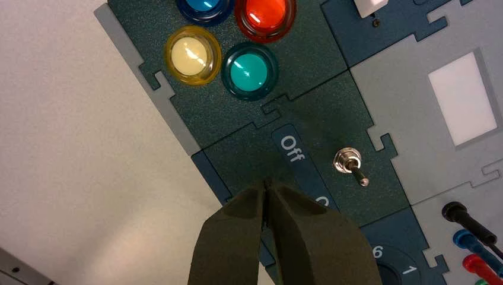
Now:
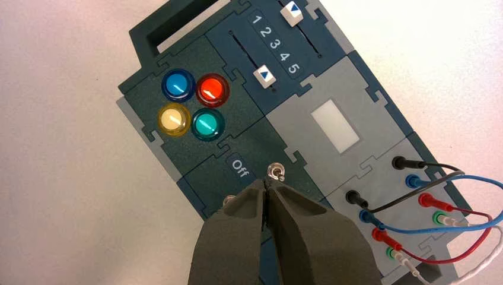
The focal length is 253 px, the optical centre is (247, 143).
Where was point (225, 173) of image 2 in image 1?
[267, 153]
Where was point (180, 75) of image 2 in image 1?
out of view
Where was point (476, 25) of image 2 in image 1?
out of view
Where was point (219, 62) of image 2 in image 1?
out of view
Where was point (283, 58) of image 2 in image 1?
out of view
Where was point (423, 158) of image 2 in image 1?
out of view
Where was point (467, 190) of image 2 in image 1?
out of view
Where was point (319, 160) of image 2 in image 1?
[419, 153]
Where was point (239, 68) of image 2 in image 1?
out of view
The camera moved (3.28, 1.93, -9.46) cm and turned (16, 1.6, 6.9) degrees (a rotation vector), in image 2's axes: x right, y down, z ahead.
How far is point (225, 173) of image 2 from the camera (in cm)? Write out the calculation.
Match in image 1: (267, 153)
Lens distortion: small
Without the rotation = (267, 153) rotated by (-16, -1.6, -6.9) degrees = (266, 224)
Parallax in y = 224 - 173 = 51 px
Pixels from centre = 224 - 143 = 81 px
Depth = (focal length · move down - pixels from centre · move ahead) / parallax = (253 · 1.93 - 81 · (-9.46)) / 51 = (488.29 - (-766.26)) / 51 = 1254.55 / 51 = 24.6 cm
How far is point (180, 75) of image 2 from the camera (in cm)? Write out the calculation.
Match in image 1: out of view, so can't triangulate
Depth by eye ≈ 23.5 cm
